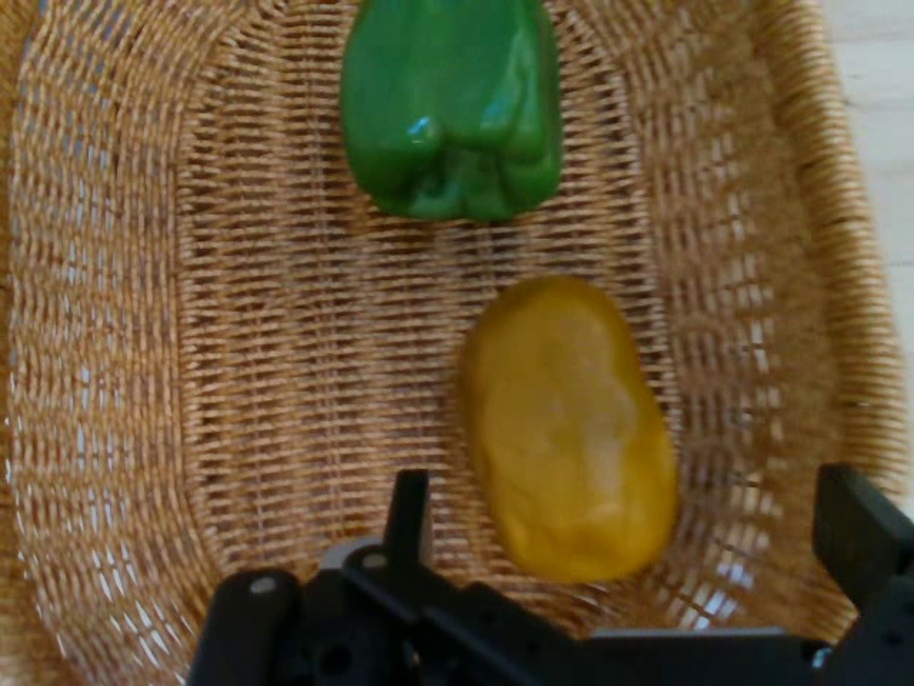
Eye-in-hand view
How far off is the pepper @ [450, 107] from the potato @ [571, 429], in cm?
10.1 cm
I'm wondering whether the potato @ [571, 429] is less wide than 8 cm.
Yes
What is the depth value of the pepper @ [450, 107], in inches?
10.1 in
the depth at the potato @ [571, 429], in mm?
242 mm
